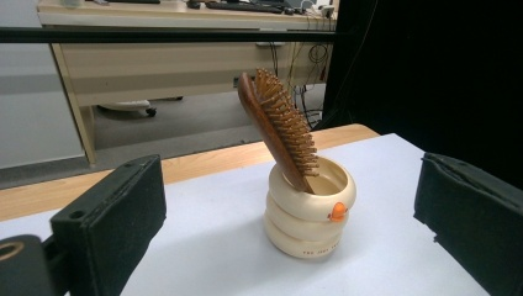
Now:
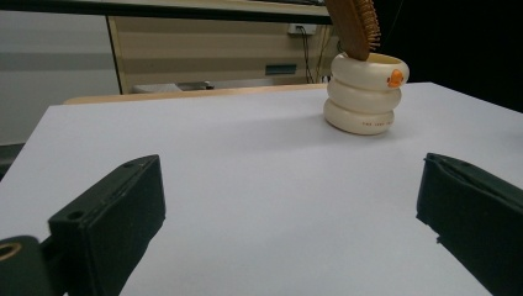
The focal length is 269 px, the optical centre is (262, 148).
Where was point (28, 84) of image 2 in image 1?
out of view
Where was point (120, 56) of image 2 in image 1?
[67, 75]
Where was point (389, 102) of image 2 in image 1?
[332, 230]
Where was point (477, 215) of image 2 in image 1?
on the gripper
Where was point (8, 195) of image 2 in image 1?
out of view
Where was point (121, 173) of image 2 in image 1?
on the gripper
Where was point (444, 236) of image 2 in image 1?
on the gripper
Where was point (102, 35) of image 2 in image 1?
[44, 54]
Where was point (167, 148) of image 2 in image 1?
out of view
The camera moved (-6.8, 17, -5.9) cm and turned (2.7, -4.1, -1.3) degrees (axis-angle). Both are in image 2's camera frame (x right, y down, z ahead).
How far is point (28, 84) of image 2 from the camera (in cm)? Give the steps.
Same point in image 1: out of view, so can't triangulate
Estimated depth ≈ 118.0 cm
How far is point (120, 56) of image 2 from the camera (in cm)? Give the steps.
Same point in image 1: (67, 75)
Lens distortion: small
Corrected for the turn = (67, 75) rotated by (-2.7, 4.1, 1.3) degrees = (98, 88)
Parallax in y = 88 − 56 = 32 px
Pixels from centre = 88 − 148 = -60 px
Depth = (focal length × move down − pixels from centre × move ahead) / parallax = (269 × 17 − (-60) × (-5.9)) / 32 = (4573 − 354) / 32 = 4219 / 32 = 131.8 cm
